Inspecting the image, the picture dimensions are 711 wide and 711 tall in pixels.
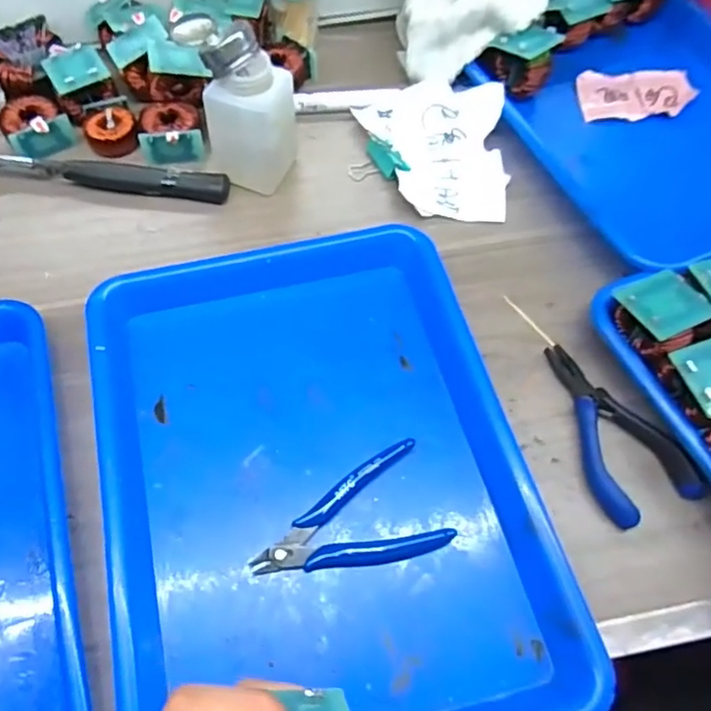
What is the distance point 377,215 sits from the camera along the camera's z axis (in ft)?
1.600

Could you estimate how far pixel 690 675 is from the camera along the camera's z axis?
49.9 centimetres

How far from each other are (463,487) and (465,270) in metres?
0.181

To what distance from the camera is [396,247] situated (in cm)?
42.3

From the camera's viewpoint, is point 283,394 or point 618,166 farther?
point 618,166

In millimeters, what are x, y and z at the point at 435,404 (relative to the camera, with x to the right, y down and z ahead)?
(53, 34, 383)

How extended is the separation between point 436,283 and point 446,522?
16.7 cm

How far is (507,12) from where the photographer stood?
0.517m

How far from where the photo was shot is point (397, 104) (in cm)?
53.1

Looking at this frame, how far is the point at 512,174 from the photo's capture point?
49.4 cm

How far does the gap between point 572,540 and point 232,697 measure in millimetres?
268

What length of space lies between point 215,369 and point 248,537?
0.400 feet

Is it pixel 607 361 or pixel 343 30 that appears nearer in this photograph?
pixel 607 361

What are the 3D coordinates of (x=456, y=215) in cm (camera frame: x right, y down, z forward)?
(8.1, -11.3, 48.0)

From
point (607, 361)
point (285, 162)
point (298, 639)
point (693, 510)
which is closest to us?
point (298, 639)

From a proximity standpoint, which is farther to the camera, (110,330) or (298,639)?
(110,330)

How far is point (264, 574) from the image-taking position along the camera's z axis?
1.068 ft

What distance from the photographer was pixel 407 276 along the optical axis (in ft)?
1.381

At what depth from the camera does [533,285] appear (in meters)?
0.452

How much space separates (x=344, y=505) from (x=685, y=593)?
0.209 m

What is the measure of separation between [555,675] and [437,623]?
66mm

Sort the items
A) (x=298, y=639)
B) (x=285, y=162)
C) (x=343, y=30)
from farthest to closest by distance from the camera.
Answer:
1. (x=343, y=30)
2. (x=285, y=162)
3. (x=298, y=639)

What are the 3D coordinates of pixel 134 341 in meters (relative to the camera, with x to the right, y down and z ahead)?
(-0.154, -0.009, 0.384)
